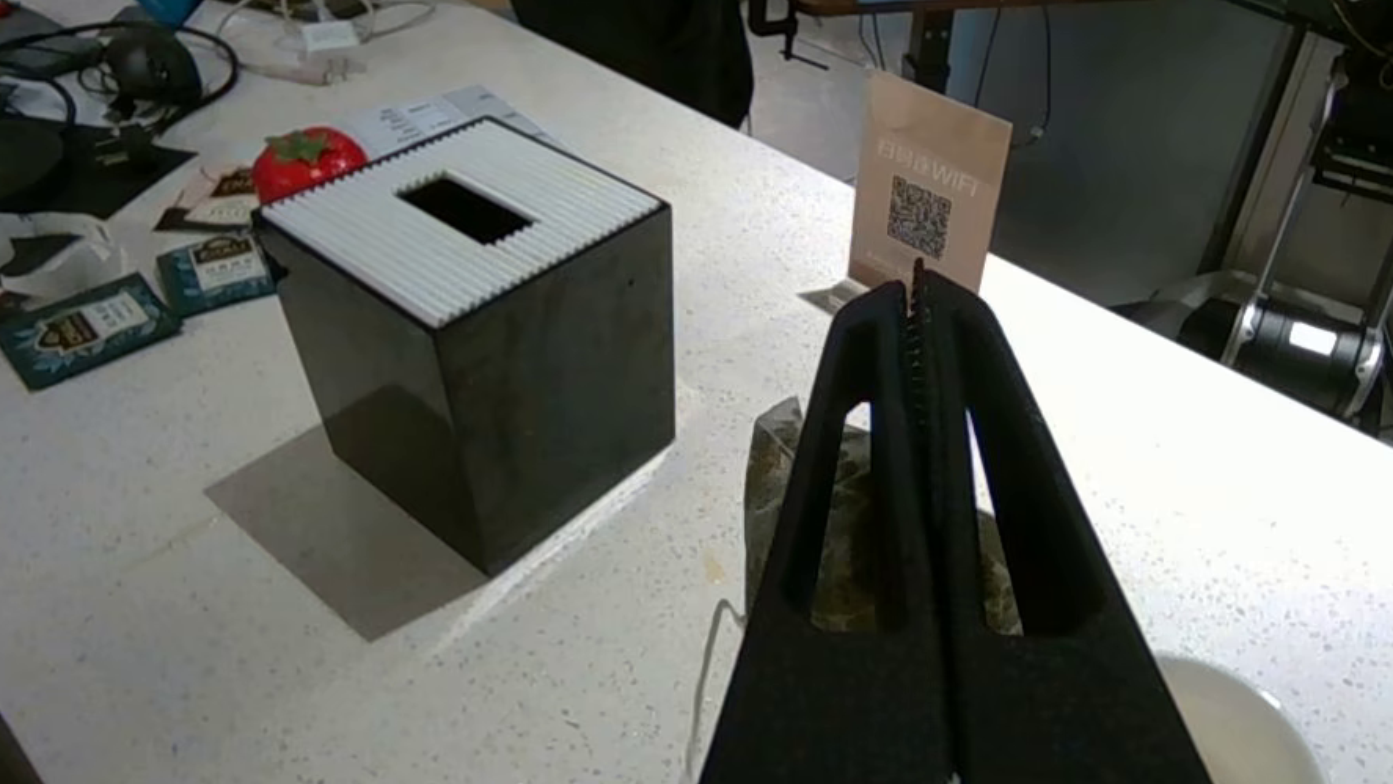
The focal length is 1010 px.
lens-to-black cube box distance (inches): 17.4
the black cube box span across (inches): 7.9
